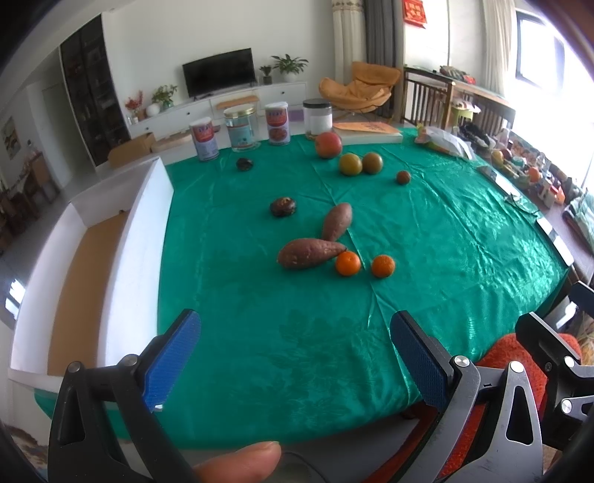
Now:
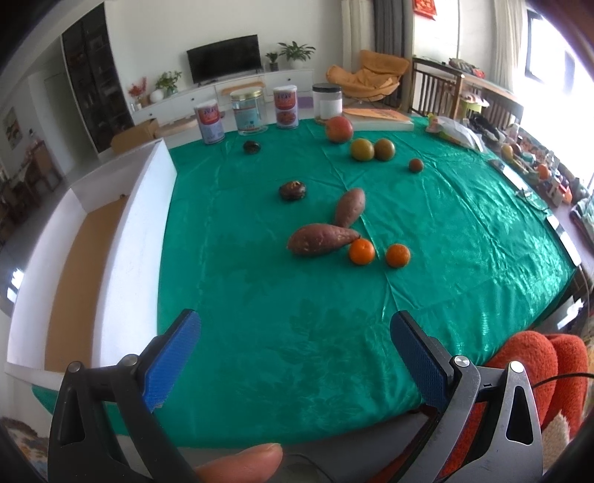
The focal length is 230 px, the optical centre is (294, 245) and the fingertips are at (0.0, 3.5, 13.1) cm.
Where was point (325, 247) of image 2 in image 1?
[312, 260]
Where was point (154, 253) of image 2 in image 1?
[153, 267]
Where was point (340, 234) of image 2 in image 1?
[327, 248]
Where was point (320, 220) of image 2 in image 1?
[308, 234]
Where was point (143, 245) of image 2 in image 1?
[142, 260]
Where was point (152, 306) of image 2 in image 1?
[152, 317]
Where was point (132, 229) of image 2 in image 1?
[132, 244]
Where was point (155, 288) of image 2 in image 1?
[155, 300]
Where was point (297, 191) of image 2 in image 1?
[287, 208]
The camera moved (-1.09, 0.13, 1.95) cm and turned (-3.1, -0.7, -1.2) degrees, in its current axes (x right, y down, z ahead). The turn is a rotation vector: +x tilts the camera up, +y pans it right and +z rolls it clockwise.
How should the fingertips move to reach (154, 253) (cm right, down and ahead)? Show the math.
In image 1: (153, 267)
Lens distortion: too large to triangulate
Depth by eye ≈ 28.6 cm
Right of the camera ≈ -20.1 cm
Down from the camera ≈ 1.2 cm
Offset = (right, down, depth) - fingertips = (-20.1, 1.2, 28.6) - (0.0, 3.5, 13.1) = (-20.1, -2.3, 15.5) cm
Between the fingers? no
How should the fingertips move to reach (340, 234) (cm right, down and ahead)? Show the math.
In image 1: (327, 248)
Lens distortion: too large to triangulate
Depth by eye ≈ 27.9 cm
Right of the camera ≈ 5.8 cm
Down from the camera ≈ -1.3 cm
Offset = (right, down, depth) - fingertips = (5.8, -1.3, 27.9) - (0.0, 3.5, 13.1) = (5.8, -4.8, 14.8) cm
Between the fingers? no
